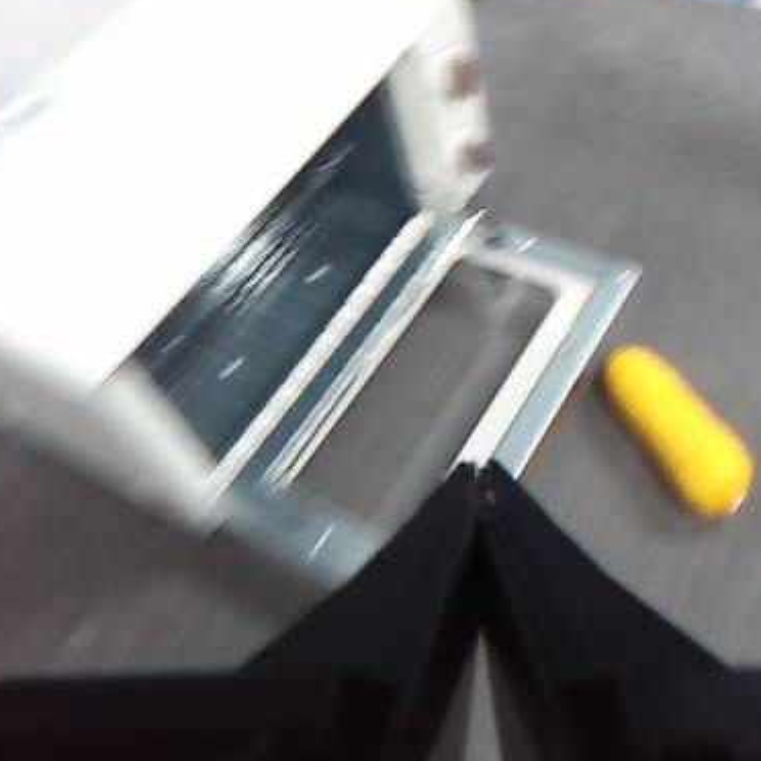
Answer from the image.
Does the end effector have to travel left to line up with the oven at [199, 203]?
Yep.
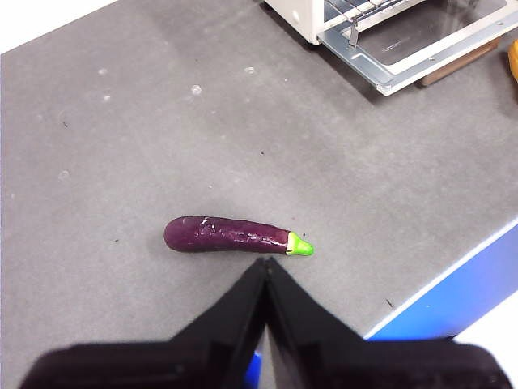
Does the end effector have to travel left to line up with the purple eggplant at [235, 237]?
Yep.
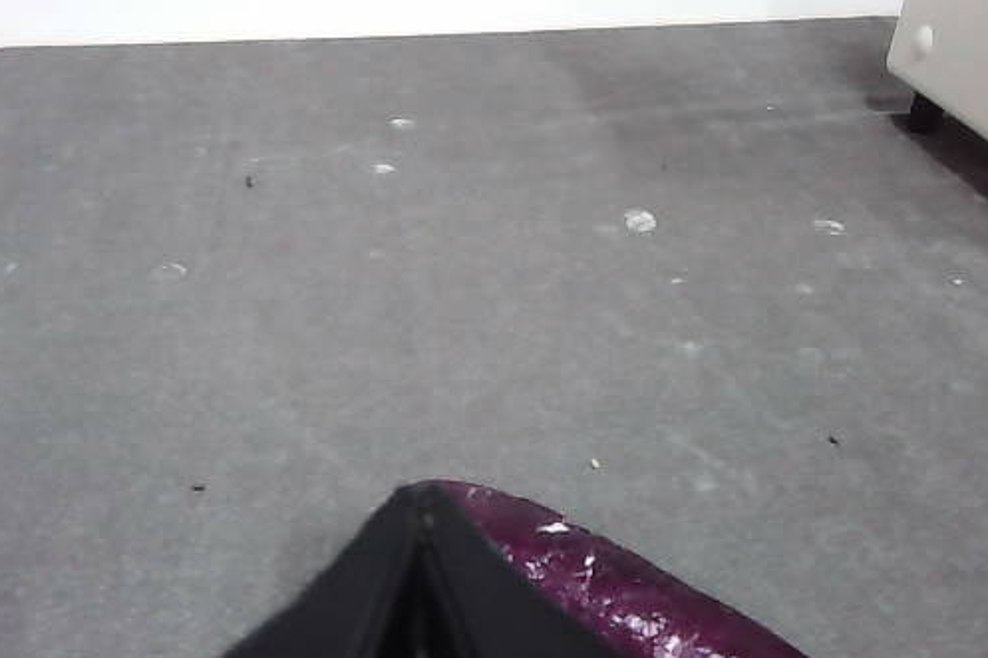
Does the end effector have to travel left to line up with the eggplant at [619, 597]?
Nope.
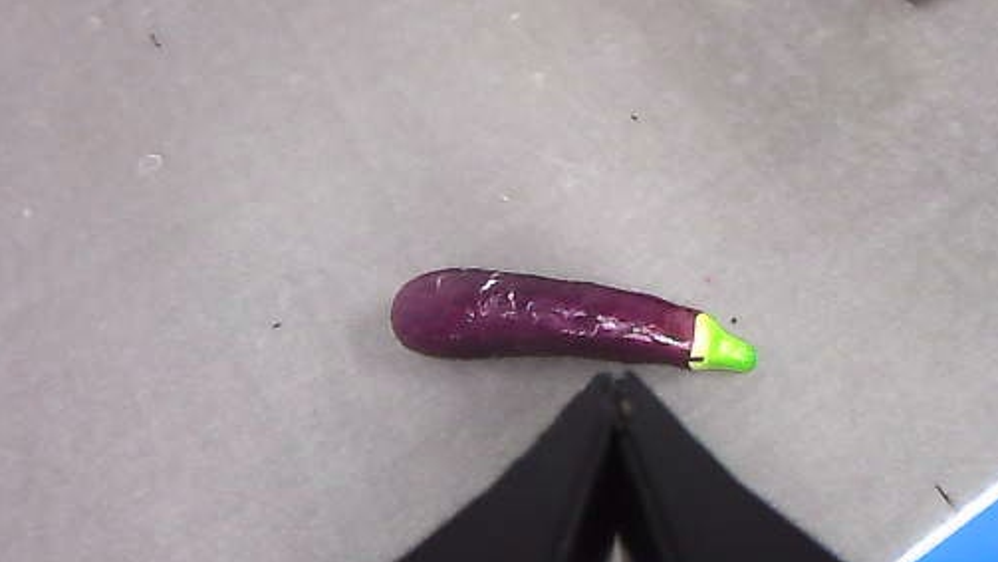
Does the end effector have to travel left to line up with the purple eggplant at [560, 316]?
Yep.
